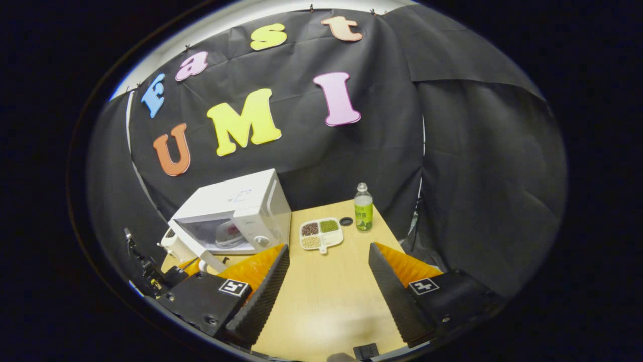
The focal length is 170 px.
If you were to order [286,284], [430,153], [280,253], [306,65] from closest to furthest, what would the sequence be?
[280,253]
[286,284]
[306,65]
[430,153]

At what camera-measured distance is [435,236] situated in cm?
85.4

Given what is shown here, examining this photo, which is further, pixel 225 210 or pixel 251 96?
pixel 251 96

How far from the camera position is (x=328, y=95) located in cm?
63.6

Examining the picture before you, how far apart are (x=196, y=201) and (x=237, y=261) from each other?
0.314 m

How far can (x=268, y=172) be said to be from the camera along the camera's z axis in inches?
24.80

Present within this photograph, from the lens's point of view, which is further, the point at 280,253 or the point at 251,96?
the point at 251,96

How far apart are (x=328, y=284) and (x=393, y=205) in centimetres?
75.6

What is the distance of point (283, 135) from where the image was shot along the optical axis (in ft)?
2.344

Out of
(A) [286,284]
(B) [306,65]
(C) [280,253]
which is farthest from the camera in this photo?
(B) [306,65]

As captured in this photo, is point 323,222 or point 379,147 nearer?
point 323,222

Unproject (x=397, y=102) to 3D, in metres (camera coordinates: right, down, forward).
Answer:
(0.383, -0.480, 0.659)

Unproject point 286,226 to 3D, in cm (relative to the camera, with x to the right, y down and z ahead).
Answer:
(-14.1, 18.2, 58.9)

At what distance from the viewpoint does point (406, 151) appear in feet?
2.583

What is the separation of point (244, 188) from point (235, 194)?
0.049 metres

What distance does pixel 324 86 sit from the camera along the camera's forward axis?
613mm

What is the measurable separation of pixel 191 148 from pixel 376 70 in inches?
41.98

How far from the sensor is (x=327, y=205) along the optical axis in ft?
2.500

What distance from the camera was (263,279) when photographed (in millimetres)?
82

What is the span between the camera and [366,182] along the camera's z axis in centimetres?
86.1

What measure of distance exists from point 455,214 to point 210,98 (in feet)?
4.862

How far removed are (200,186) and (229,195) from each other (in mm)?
474

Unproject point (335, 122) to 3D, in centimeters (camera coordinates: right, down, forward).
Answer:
(6.0, -33.5, 70.3)
